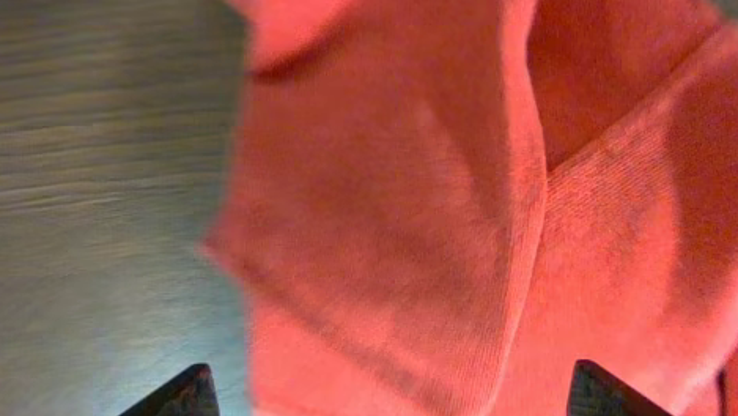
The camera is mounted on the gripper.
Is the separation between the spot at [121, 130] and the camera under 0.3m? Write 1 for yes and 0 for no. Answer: 1
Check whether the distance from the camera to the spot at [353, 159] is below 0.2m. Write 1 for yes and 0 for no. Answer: 1
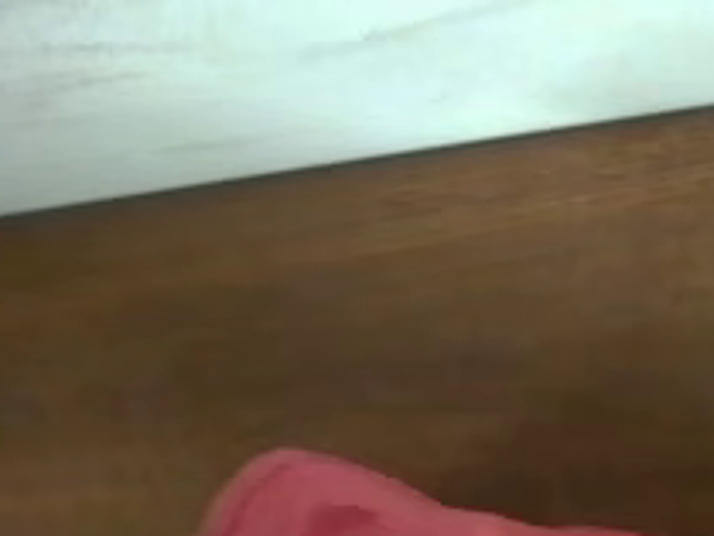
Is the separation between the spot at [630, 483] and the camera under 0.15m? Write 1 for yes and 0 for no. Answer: 0
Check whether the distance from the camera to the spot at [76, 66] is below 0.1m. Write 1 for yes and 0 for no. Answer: 0
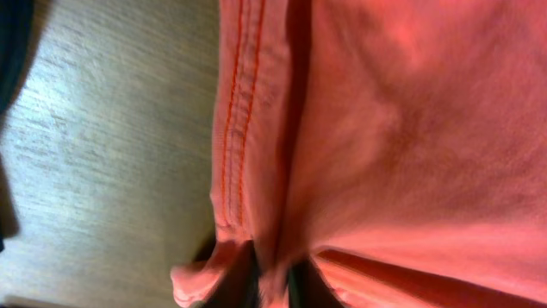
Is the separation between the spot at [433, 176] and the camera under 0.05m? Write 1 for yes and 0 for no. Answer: 0
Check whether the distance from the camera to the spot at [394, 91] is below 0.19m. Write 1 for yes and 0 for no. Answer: 1
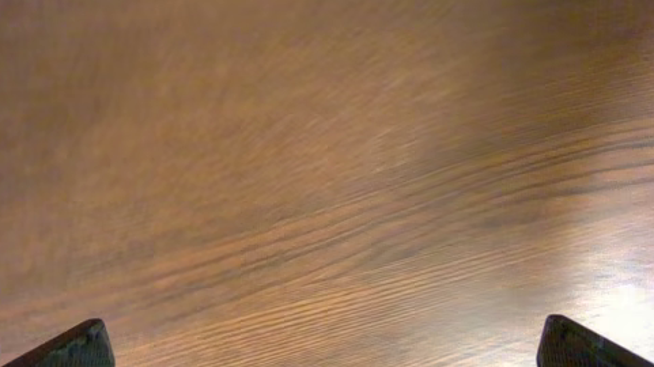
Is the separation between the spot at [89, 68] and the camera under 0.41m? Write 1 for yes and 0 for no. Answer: 1
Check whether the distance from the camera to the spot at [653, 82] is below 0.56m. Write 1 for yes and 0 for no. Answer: 1
